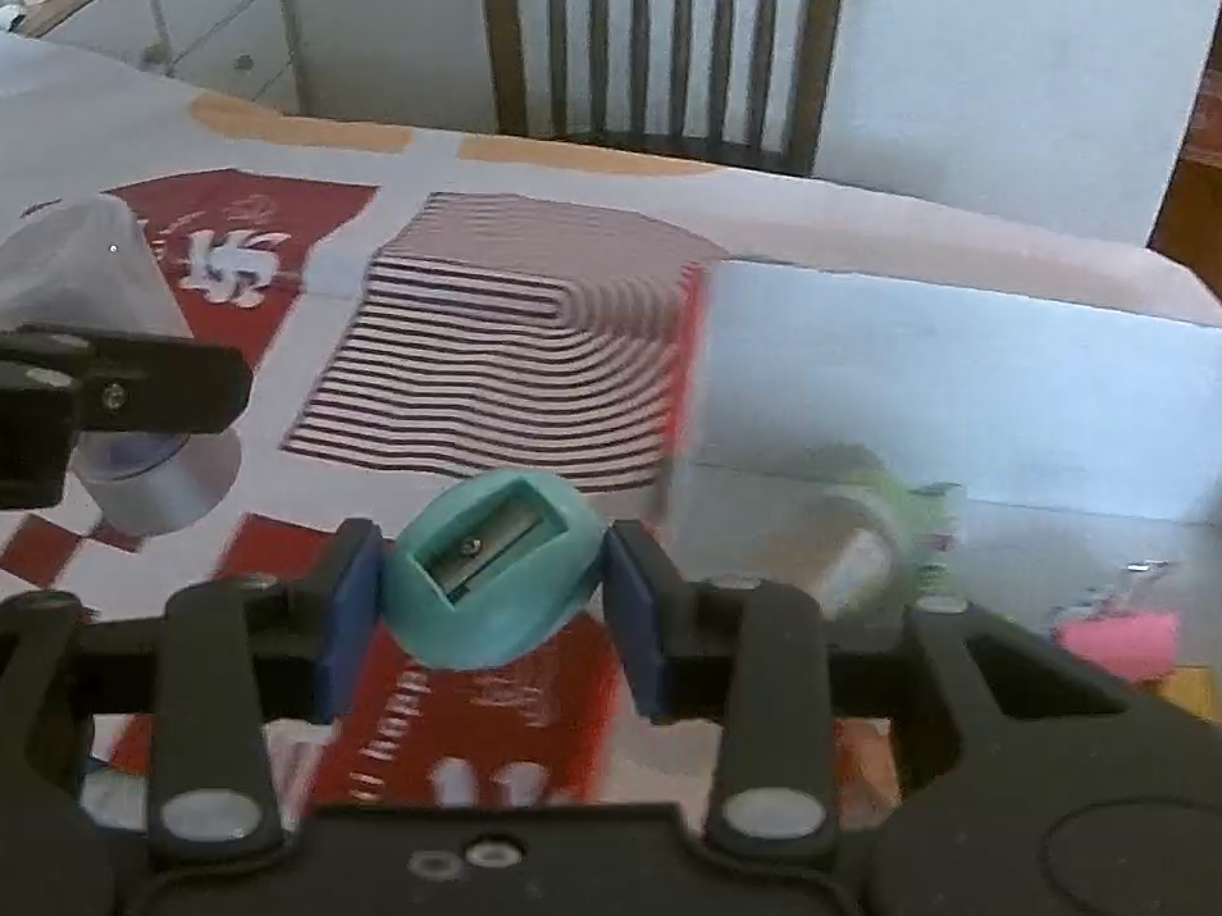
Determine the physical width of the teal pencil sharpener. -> About 1.3 inches
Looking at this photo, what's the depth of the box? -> About 13.1 inches
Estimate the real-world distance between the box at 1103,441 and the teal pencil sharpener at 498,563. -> About 12.5 inches
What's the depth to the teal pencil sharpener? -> About 5.3 inches
